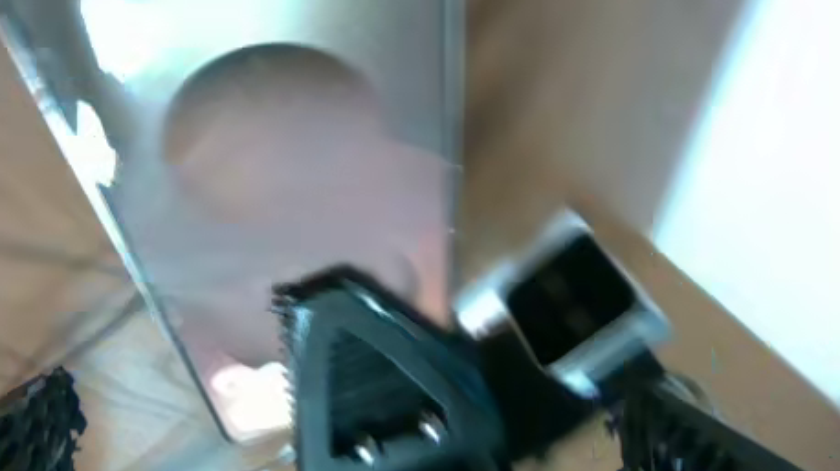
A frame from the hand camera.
What is the forward (approach-axis) distance from the jaw tips to the phone at (226, 6)? A rough figure will do. 0.18 m.
Could you work out how far sideways the hand must move to line up with the phone at (226, 6)? A rough figure will do. Left by 0.05 m.
